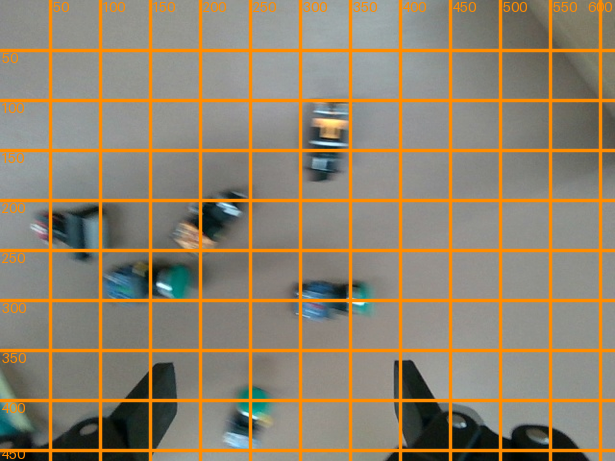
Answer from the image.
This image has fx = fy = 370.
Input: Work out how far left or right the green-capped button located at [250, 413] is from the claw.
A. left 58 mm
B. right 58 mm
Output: A.
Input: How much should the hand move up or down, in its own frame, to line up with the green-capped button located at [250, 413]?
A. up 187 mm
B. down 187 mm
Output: B.
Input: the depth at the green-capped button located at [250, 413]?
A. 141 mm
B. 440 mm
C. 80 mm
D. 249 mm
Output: B.
